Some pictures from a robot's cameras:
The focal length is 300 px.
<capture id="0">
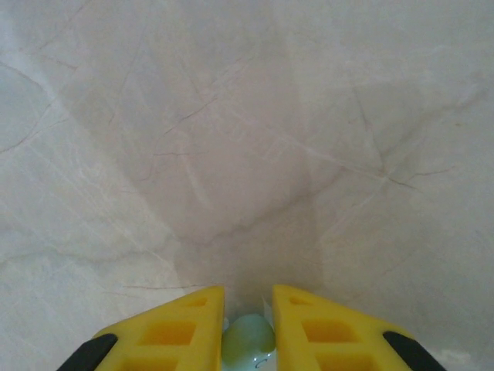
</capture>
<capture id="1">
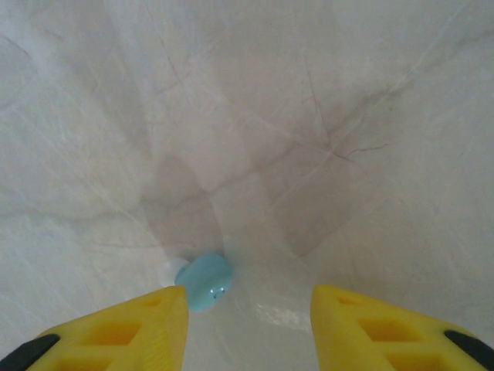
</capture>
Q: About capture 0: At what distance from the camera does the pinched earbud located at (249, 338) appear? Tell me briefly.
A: Looks like 84mm.
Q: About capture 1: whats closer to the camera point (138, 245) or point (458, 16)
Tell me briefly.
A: Going with point (458, 16).
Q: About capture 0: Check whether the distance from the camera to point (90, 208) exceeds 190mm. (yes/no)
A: no
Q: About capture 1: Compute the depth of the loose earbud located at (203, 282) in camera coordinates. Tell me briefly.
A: Maybe 99mm.
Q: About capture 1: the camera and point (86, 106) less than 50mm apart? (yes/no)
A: no
